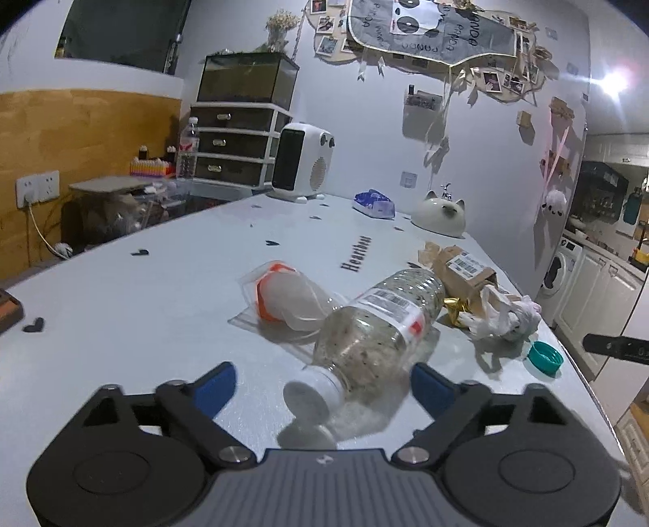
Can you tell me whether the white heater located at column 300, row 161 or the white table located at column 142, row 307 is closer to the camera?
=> the white table
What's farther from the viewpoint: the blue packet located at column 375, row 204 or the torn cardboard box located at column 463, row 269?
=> the blue packet
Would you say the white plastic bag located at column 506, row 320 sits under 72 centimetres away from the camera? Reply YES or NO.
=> YES
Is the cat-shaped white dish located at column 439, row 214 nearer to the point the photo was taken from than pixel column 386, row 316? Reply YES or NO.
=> NO
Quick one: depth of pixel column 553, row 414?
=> approx. 6.9 centimetres
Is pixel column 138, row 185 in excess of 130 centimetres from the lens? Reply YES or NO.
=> NO
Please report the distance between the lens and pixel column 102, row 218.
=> approx. 72.2 centimetres
